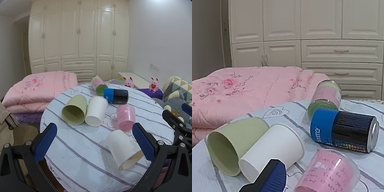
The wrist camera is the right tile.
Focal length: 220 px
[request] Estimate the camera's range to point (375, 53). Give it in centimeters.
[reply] 190.9 cm
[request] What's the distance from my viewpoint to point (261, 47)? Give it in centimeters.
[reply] 223.9 cm
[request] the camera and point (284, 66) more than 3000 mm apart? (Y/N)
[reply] N
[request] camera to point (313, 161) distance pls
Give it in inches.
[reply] 10.5 in
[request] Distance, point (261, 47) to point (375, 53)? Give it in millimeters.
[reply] 1132 mm
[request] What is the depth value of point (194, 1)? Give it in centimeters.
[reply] 288.4 cm
